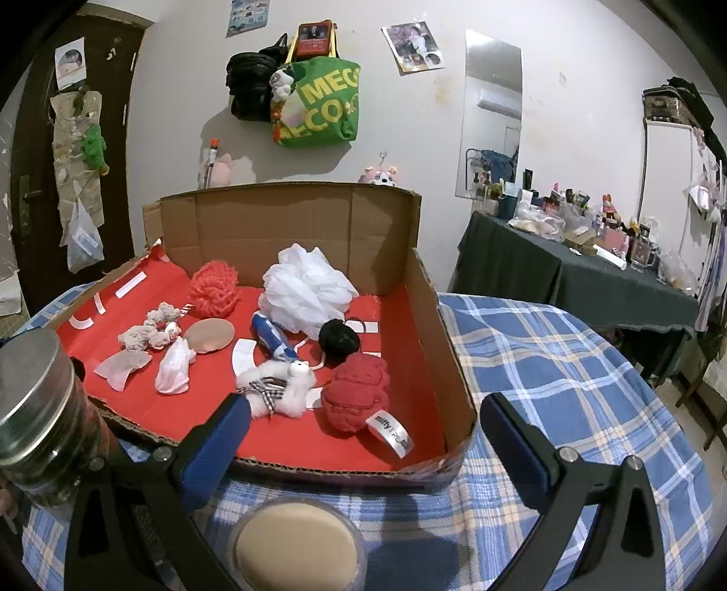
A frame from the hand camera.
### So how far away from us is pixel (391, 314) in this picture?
around 31cm

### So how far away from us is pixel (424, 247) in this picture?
around 123cm

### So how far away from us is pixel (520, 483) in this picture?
around 7cm

